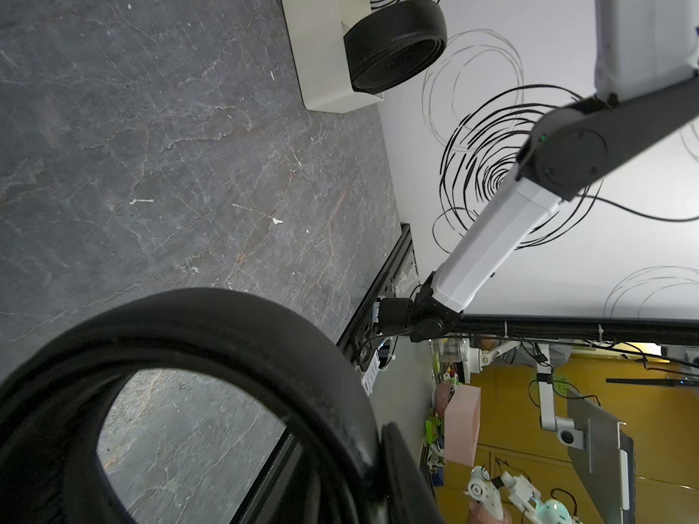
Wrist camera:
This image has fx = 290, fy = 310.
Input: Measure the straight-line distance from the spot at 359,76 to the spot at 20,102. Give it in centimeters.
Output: I'd say 29 cm.
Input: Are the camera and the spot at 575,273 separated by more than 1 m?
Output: no
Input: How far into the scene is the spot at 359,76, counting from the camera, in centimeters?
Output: The depth is 34 cm.
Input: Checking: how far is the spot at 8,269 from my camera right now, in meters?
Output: Close to 0.15 m.
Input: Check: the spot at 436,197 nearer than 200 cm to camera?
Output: yes
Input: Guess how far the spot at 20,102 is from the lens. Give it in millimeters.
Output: Estimated at 154 mm.
